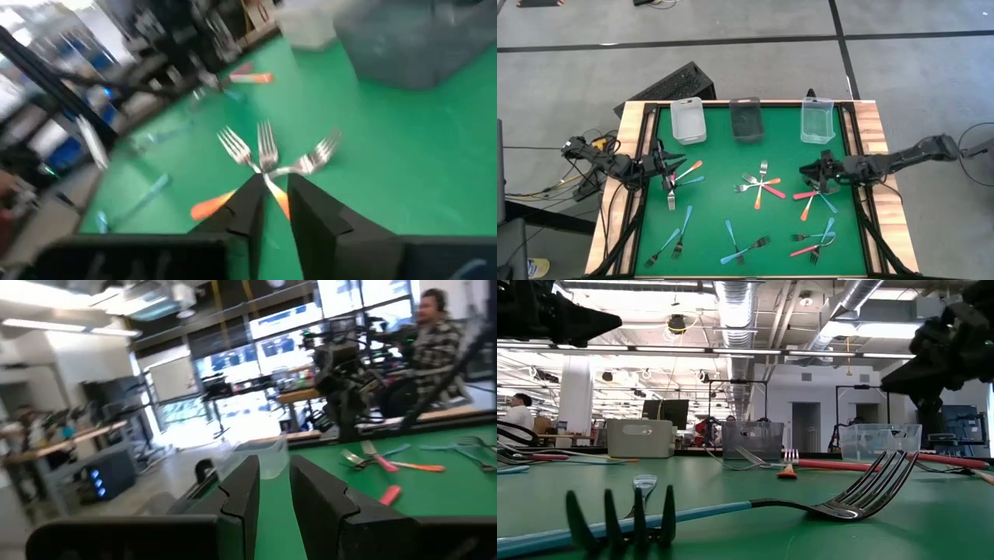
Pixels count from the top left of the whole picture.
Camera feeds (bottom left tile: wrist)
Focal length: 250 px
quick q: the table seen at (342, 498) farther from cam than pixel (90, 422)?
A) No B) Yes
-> A
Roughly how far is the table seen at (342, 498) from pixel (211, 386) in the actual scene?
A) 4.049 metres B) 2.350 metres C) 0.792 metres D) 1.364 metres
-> A
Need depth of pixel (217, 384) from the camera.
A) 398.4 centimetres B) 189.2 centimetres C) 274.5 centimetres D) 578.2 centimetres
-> A
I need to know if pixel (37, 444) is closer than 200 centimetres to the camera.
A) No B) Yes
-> A
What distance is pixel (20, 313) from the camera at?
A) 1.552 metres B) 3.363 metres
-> B
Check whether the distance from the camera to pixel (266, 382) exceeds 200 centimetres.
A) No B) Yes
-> B
